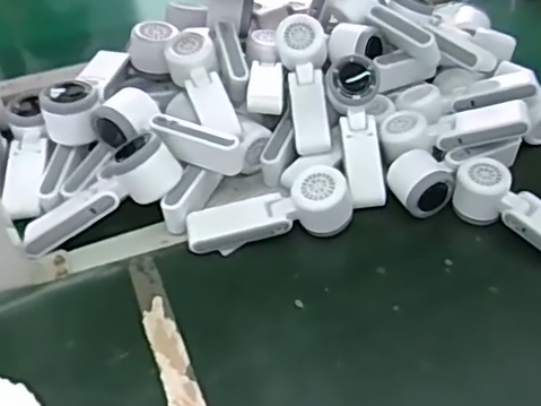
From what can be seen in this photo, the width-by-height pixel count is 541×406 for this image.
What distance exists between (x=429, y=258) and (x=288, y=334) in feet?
0.55

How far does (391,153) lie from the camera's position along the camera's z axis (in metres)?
0.70

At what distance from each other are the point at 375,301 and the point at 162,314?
20.0 cm

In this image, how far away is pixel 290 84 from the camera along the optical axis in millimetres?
752

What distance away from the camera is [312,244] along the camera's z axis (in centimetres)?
67.7

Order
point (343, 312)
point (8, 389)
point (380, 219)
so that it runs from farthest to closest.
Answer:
point (380, 219) > point (343, 312) > point (8, 389)

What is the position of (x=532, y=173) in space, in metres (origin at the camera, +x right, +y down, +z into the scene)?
(0.324, -0.036, 0.768)

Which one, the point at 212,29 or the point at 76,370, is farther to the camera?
the point at 212,29

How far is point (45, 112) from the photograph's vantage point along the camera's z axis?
726 mm

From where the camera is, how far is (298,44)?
2.451 ft

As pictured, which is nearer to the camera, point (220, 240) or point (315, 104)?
point (220, 240)

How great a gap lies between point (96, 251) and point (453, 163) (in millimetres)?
385

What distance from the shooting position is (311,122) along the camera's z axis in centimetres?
73.6

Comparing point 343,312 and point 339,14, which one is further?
point 339,14

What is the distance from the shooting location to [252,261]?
66.3cm

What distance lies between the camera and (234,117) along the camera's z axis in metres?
0.72

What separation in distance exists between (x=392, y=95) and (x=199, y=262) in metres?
0.31

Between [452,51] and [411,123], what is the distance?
0.372 ft

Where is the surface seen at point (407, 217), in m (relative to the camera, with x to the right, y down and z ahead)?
(0.149, 0.016, 0.693)

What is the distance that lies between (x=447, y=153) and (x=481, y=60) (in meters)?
0.12

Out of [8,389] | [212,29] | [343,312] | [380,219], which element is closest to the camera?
[8,389]

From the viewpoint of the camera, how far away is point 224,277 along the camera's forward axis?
653mm

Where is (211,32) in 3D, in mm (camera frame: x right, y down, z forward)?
(-72, -214, 824)
